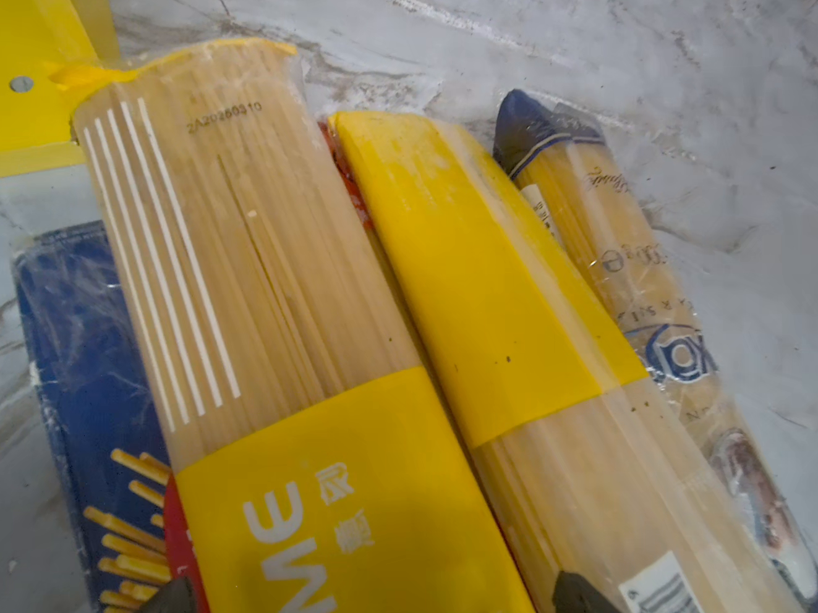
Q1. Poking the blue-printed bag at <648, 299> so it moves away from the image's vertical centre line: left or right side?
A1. left

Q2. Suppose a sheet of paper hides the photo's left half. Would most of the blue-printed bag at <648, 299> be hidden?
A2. no

